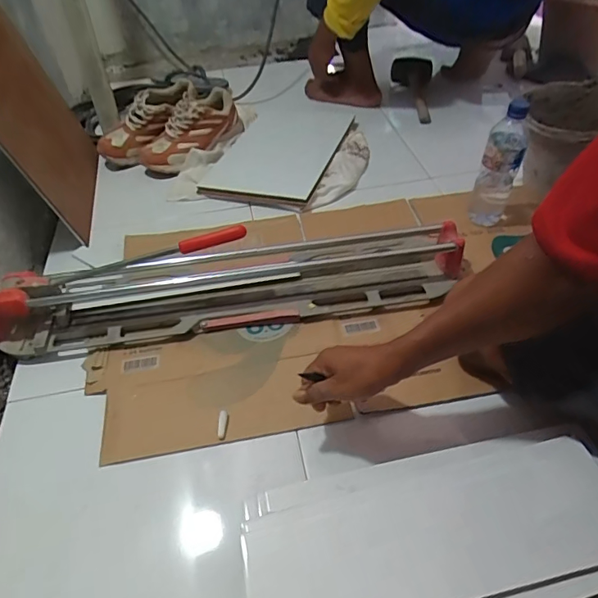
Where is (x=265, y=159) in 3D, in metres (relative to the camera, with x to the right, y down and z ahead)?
(-0.099, -0.408, 1.371)

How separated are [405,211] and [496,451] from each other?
0.629m

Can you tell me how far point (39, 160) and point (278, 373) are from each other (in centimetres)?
63.1

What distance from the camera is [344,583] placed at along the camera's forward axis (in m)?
0.453

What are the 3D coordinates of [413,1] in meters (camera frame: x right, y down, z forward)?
(0.292, -0.762, 1.199)

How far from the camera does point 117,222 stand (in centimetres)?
102.6

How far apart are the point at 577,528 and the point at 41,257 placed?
1.003 meters

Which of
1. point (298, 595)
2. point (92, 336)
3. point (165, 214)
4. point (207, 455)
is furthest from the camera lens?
point (165, 214)

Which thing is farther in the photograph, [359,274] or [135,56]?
[135,56]

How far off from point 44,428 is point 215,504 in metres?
0.285

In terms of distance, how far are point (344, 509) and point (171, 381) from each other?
0.318 metres

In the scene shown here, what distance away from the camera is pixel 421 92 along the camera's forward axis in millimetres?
1412

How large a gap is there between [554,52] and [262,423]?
149.5 cm

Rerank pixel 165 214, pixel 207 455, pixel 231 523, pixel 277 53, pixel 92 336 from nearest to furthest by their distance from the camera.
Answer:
pixel 231 523, pixel 207 455, pixel 92 336, pixel 165 214, pixel 277 53

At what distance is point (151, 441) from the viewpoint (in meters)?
0.624

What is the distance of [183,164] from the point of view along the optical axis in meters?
1.112

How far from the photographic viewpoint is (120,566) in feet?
1.727

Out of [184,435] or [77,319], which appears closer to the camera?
[184,435]

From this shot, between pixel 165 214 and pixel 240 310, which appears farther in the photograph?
pixel 165 214

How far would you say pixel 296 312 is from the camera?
75.4 centimetres

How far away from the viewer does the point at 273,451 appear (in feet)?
1.986

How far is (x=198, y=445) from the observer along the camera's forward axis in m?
0.619

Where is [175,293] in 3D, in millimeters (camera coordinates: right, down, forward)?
(-205, -9, 778)
